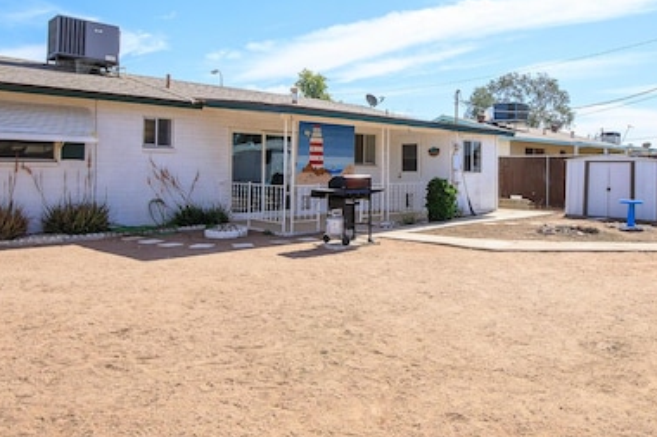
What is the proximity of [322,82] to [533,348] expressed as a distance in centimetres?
3430

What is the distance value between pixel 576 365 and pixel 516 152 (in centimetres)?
2413

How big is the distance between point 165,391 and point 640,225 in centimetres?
1426

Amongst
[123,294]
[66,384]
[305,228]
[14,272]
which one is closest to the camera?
[66,384]

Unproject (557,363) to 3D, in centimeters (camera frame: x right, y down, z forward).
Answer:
(191, 120, 443)

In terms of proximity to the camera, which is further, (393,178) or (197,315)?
(393,178)

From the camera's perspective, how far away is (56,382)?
4.36 m

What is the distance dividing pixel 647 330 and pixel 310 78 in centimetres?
3410

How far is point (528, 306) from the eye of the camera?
6.19 m

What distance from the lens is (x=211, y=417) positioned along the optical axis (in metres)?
3.74

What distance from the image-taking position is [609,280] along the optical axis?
748 centimetres

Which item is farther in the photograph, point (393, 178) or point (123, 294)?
point (393, 178)

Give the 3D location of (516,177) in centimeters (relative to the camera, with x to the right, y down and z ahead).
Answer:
(794, -174, 2201)

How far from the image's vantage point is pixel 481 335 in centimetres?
518

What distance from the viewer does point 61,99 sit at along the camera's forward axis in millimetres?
11891

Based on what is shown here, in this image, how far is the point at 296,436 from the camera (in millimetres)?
3471

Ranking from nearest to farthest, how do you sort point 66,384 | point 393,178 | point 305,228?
point 66,384, point 305,228, point 393,178

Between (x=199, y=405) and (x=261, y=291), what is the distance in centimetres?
317

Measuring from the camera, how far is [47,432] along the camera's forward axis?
142 inches

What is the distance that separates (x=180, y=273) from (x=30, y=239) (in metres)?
4.66

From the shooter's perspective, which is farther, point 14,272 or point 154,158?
point 154,158

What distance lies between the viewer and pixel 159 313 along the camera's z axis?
612 cm

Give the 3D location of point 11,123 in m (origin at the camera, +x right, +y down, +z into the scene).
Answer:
(-6.06, -1.90, 11.32)
